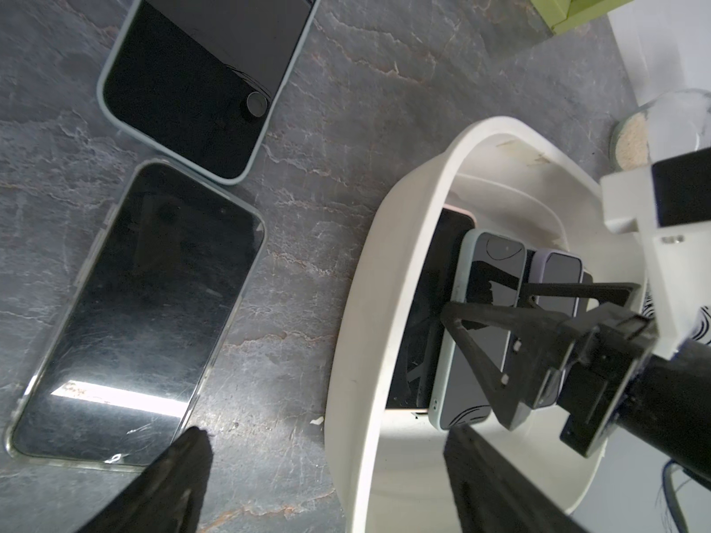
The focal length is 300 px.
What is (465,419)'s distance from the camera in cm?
24.9

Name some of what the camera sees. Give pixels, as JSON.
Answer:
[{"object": "clear-cased phone", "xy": [143, 314]}]

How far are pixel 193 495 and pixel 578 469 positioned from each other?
389 mm

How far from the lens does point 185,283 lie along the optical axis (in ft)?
0.51

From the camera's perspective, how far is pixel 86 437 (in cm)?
13.6

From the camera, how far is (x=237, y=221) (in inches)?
6.46

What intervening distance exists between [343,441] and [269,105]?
190 mm

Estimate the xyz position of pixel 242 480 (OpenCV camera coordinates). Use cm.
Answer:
(-7.8, 13.9, 19.7)

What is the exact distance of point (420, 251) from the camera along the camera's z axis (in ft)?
0.50

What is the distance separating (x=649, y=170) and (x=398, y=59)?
164 millimetres

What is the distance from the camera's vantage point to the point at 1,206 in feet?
0.38

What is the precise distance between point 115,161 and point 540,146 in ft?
0.80

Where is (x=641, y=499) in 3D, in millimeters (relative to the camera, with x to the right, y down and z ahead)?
(504, 388, 578)

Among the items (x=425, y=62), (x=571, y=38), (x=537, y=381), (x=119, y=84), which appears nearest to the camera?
(x=119, y=84)

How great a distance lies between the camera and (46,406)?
0.414 feet

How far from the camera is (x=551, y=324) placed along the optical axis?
0.529ft

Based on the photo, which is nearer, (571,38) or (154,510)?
(154,510)

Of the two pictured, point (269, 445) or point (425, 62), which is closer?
point (269, 445)
